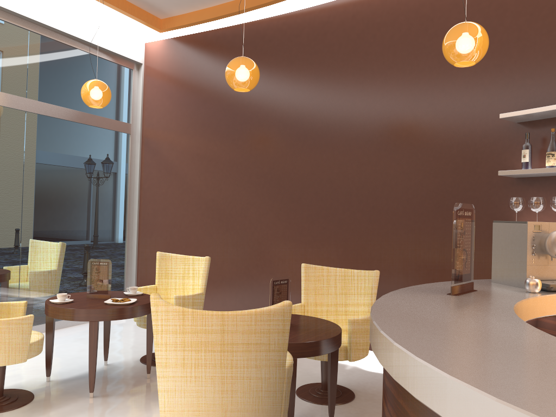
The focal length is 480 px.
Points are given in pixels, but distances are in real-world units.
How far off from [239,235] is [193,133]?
1.52 meters

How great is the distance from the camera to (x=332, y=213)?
519cm

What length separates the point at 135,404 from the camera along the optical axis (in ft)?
11.7

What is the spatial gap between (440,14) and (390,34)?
0.52 m

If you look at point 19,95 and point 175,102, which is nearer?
point 19,95

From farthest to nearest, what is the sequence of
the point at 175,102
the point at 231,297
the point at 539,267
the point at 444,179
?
the point at 175,102, the point at 231,297, the point at 444,179, the point at 539,267

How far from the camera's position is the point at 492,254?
2660 millimetres

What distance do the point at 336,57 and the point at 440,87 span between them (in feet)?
4.22

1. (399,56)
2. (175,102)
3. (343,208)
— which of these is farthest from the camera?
(175,102)

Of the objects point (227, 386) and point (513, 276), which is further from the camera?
point (513, 276)

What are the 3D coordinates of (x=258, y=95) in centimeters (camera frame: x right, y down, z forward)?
(-24, -136, 581)

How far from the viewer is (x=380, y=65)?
4880mm

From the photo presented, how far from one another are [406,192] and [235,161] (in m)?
2.24

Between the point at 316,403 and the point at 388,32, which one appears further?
the point at 388,32

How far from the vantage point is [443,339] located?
134 centimetres

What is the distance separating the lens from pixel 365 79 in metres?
5.00

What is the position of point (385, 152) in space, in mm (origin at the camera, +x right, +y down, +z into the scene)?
(1078, -562, 4814)

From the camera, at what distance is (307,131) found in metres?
5.42

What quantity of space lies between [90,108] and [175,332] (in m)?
4.65

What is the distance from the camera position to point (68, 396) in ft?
12.1

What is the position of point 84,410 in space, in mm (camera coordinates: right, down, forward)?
(-1379, 1441, 3440)

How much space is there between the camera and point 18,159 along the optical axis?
5.26m

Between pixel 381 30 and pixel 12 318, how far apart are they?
13.7ft
